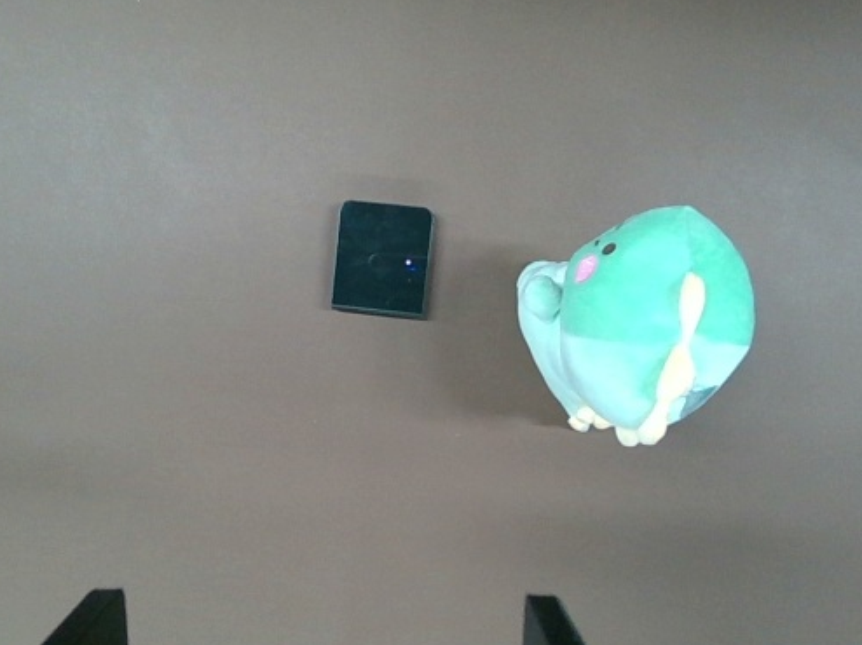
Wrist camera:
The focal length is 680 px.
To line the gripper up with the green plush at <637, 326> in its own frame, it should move 15.1 centimeters right and 5.7 centimeters up.
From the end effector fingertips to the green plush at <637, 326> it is 25.6 centimeters.
